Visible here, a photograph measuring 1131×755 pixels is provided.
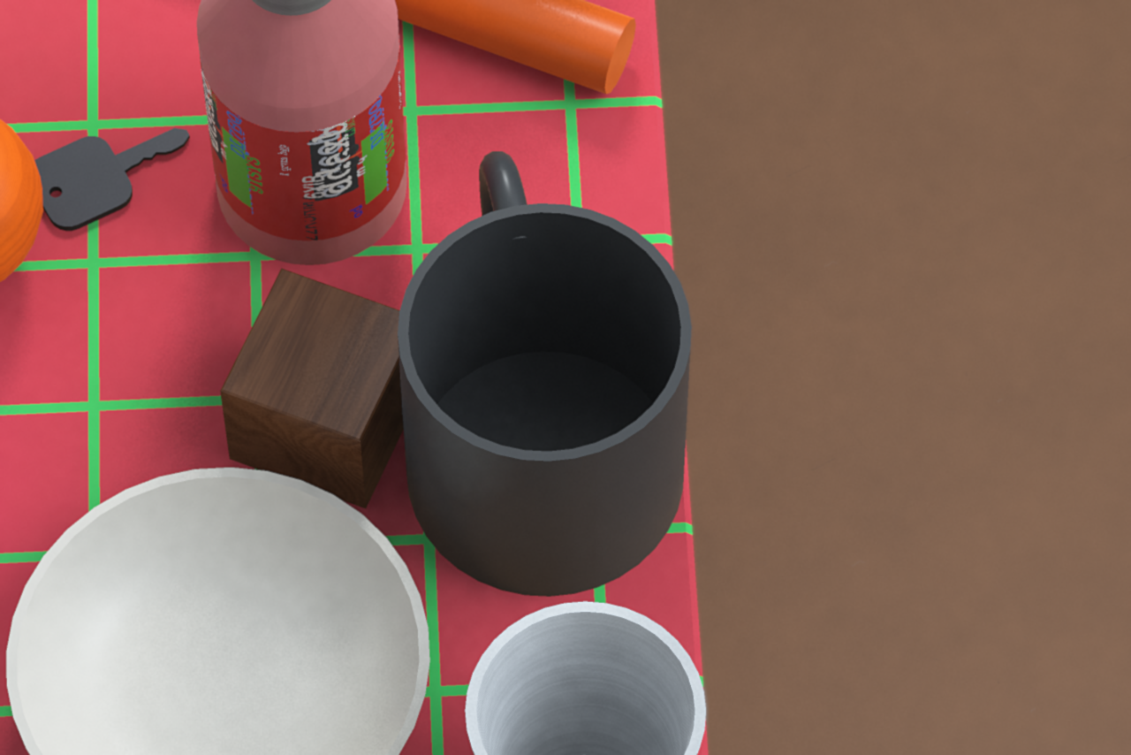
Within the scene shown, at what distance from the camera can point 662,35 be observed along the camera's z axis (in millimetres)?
2570

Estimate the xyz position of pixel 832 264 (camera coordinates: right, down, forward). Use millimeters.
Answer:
(143, -60, 2502)

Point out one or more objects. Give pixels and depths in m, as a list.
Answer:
- mug (543, 376): 1.397 m
- block (317, 389): 1.349 m

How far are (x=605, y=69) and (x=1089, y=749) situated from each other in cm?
101.3

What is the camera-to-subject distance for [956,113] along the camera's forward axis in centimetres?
254.7

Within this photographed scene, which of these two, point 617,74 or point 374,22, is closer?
point 374,22

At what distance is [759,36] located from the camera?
8.432 feet

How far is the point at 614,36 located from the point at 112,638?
0.244 meters

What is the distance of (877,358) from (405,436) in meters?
1.146

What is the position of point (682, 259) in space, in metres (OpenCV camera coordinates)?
(0.063, -0.063, 2.503)

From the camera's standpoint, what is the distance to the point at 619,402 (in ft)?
4.569

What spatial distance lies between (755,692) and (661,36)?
1.307 feet

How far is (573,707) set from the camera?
131.7 centimetres

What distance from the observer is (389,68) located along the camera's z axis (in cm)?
135.3

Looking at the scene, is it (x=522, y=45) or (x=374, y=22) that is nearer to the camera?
(x=374, y=22)

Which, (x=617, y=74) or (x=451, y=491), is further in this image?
(x=617, y=74)

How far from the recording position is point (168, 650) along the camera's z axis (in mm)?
1354

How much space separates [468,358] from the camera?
138.8 centimetres
